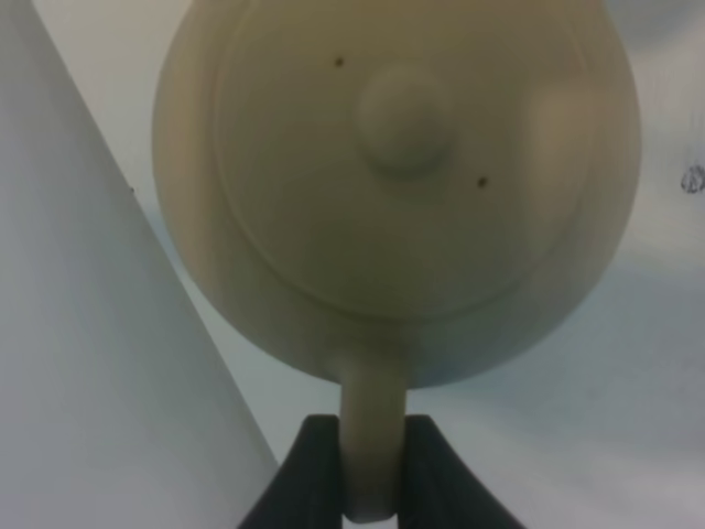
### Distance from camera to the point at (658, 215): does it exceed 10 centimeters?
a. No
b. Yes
b.

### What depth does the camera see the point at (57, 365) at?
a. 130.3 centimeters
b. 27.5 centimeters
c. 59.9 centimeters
b.

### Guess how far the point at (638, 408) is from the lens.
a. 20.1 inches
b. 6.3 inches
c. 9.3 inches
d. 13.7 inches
c.

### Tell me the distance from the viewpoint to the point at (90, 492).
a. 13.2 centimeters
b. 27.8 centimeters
b.

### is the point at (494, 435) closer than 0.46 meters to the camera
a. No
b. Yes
b.

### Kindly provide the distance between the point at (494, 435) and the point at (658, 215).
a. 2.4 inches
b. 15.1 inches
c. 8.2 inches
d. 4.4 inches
d.

